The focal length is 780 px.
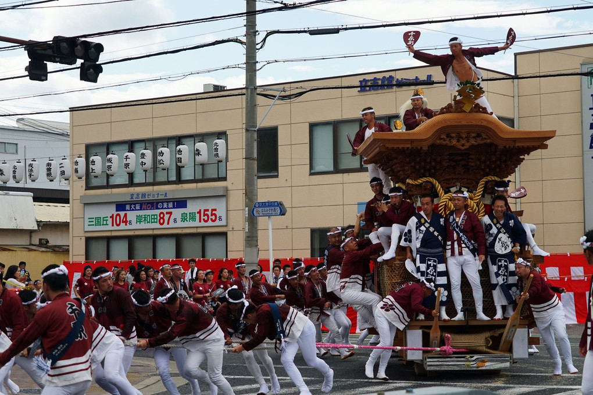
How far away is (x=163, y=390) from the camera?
11.6 m

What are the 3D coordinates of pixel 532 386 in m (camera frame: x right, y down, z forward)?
(3.22, 2.58, 10.62)

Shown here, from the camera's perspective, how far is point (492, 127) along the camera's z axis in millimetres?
11844

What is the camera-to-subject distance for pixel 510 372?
12.2 metres

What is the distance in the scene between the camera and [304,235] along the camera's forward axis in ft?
93.1

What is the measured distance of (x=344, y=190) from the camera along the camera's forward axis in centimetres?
2775

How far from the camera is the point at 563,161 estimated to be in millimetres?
26109

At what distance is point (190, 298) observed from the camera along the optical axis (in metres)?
17.9

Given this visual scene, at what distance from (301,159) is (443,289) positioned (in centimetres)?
1725

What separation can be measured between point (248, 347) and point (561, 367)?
517 cm

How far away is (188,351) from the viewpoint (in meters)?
10.1

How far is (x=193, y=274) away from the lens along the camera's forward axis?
20.9 metres

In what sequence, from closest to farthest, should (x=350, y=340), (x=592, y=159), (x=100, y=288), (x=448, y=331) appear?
1. (x=100, y=288)
2. (x=448, y=331)
3. (x=350, y=340)
4. (x=592, y=159)

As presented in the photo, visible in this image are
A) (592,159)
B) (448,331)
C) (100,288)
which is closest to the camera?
(100,288)

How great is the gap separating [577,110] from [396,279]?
16.5 metres

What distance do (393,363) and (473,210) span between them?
10.9 feet

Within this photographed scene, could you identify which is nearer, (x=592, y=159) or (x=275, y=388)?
(x=275, y=388)

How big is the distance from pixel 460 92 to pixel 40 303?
7.04 m

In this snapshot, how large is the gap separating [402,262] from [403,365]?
246cm

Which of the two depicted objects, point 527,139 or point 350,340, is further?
point 350,340

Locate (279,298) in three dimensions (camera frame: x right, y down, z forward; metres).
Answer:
(-0.32, 1.89, 14.66)

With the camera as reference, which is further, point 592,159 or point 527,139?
point 592,159

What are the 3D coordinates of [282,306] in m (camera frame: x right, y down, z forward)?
(-0.18, 1.43, 10.16)
